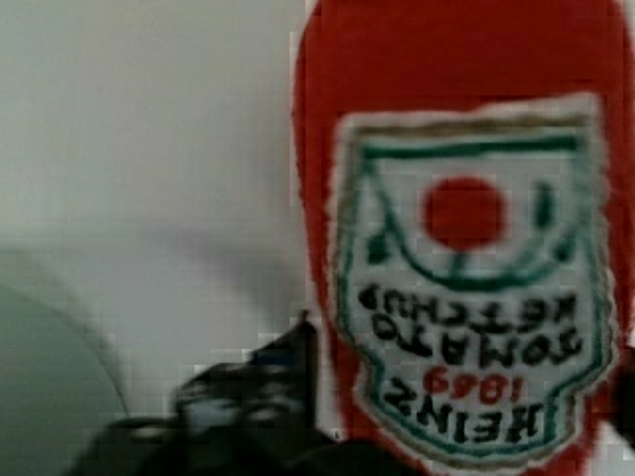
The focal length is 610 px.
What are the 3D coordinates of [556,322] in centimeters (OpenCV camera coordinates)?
(5.0, 1.8, 12.7)

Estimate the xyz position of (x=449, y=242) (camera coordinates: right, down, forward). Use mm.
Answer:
(27, 1, 126)

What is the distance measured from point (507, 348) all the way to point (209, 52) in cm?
10.8

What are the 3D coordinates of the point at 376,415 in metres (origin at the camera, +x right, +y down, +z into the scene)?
(0.013, 0.040, 0.137)

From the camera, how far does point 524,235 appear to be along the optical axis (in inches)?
4.90

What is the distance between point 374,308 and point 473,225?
0.027m

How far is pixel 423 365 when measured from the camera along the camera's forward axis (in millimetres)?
132

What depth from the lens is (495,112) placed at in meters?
0.122

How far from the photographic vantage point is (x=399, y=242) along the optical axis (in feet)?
0.420

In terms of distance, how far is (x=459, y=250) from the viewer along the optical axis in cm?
12.6

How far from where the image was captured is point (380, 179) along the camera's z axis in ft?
0.416

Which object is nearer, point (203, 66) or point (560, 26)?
point (560, 26)

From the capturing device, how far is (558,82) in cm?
12.2

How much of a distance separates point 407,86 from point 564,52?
32mm

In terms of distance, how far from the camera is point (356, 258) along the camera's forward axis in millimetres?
131

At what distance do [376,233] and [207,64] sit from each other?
74mm

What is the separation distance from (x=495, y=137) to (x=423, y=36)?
0.081ft

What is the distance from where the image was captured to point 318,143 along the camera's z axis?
5.16 inches
